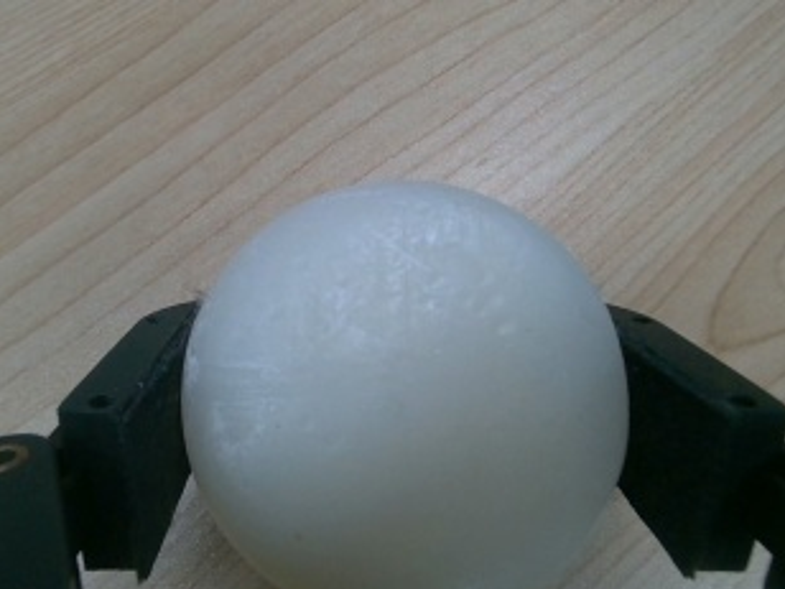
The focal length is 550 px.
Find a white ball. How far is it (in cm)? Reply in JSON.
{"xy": [403, 396], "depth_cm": 6.7}
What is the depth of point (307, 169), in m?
0.120
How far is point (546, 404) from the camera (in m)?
0.069
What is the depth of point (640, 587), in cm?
10.0
